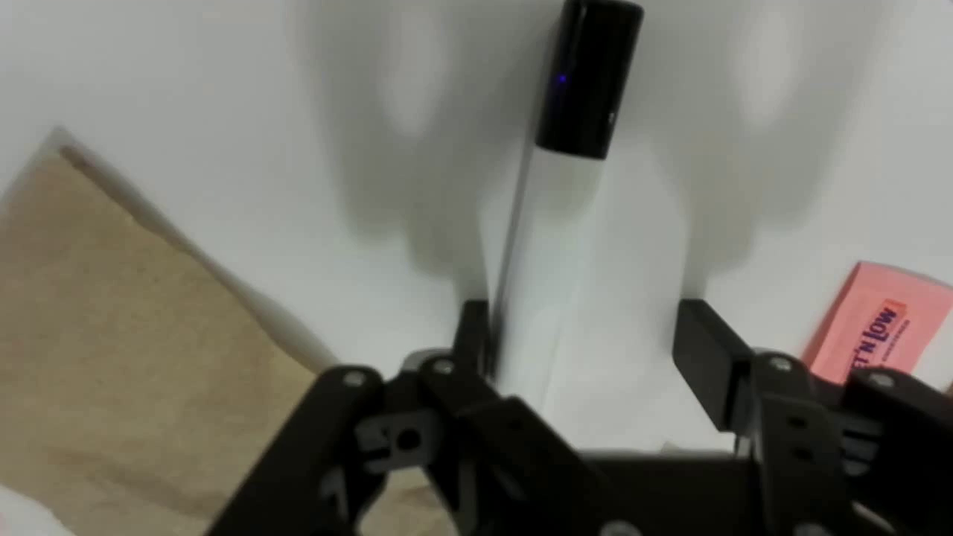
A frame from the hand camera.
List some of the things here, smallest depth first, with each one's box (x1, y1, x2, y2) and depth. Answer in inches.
1. white marker: [495, 0, 643, 409], 4.8 in
2. brown paper napkin: [0, 156, 313, 536], 6.3 in
3. pink sweetener packet: [803, 262, 953, 383], 6.4 in

